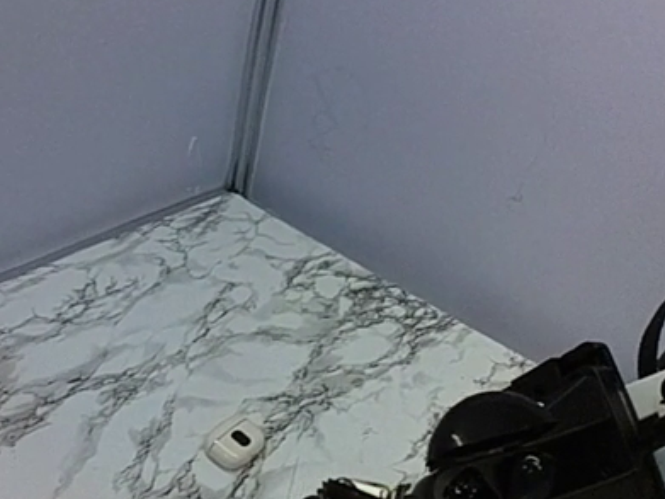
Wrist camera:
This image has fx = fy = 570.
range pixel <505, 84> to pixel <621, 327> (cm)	35.5
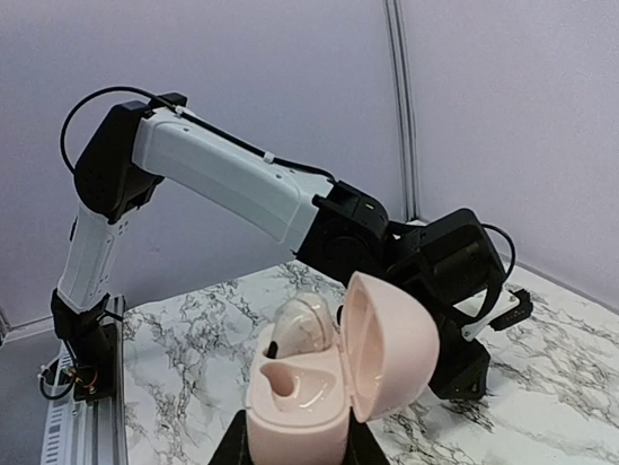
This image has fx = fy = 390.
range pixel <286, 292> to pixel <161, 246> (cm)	28.7
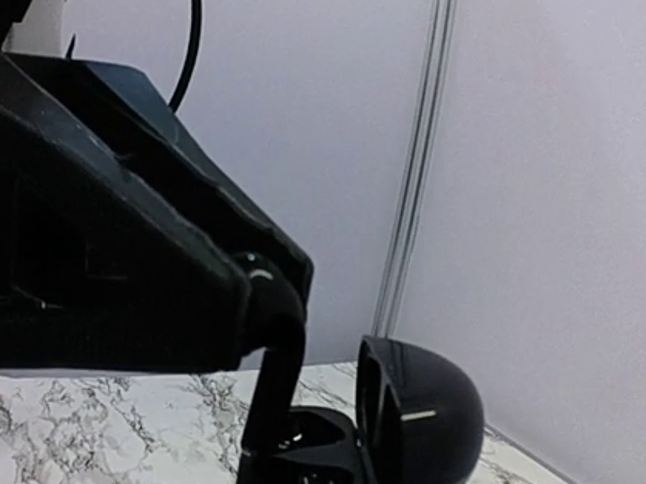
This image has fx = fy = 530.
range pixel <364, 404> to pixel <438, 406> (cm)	2.5
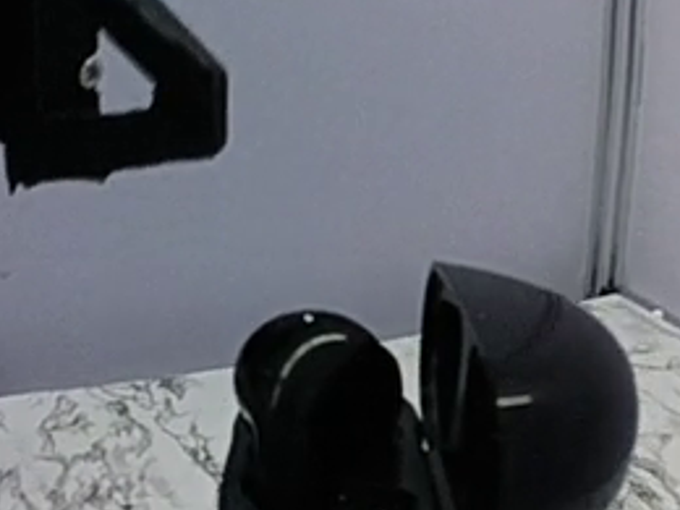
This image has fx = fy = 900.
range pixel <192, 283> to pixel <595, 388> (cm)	75.0
